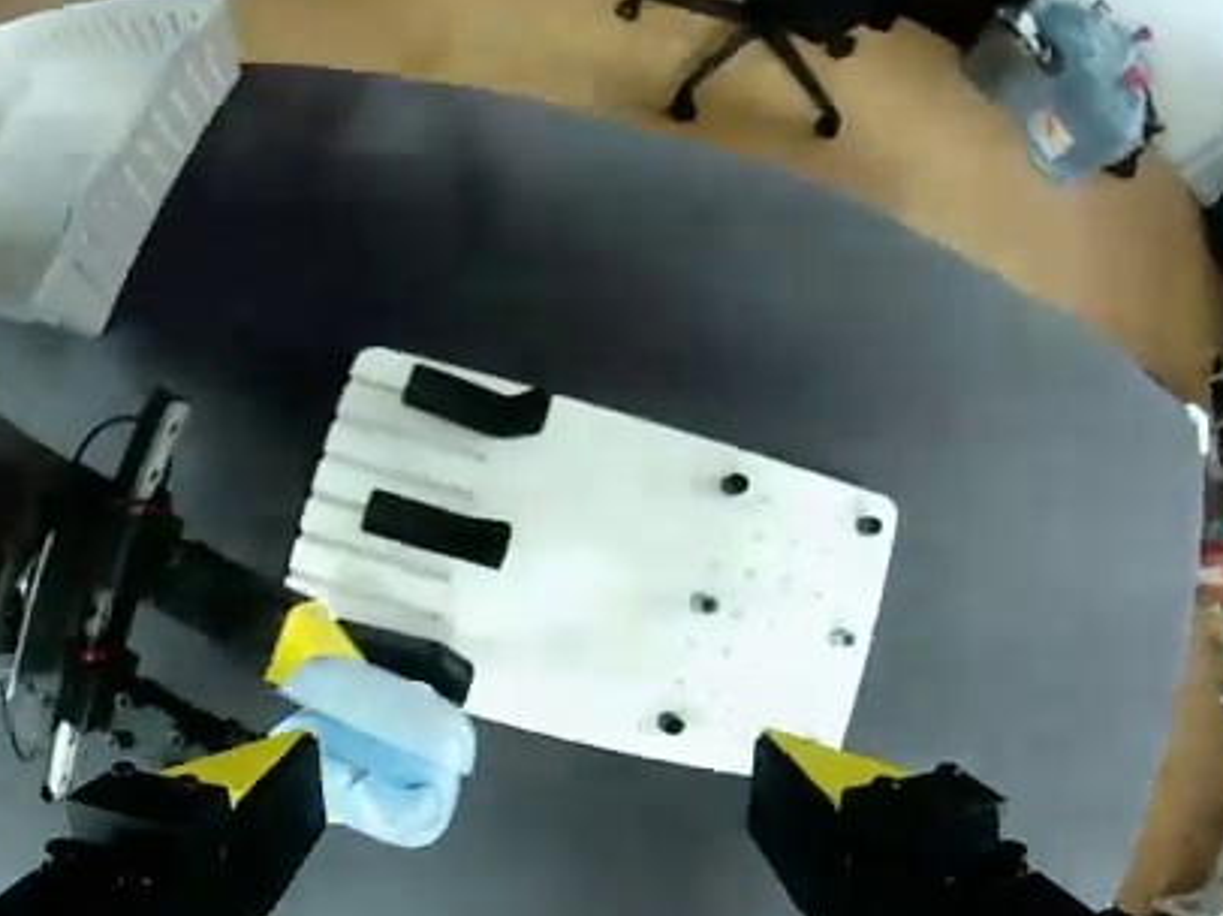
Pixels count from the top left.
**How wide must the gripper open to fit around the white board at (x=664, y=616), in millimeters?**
I'd estimate 158 mm.

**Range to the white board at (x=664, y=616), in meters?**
Its depth is about 0.303 m.

